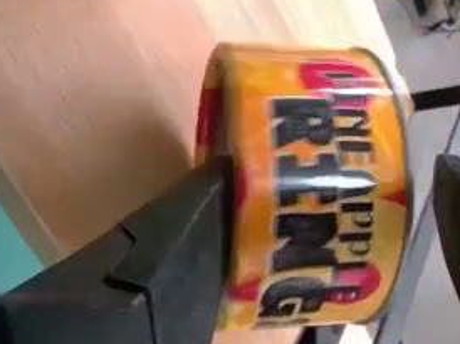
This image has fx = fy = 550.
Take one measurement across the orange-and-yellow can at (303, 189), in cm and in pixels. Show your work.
Real size ≈ 5.7 cm
Edges: (299, 50), (308, 325)
Size in pixels = √((308 − 299)² + (325 − 50)²) = 275 px
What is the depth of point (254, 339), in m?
0.17
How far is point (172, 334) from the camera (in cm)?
6.7
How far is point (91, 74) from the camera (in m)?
0.14
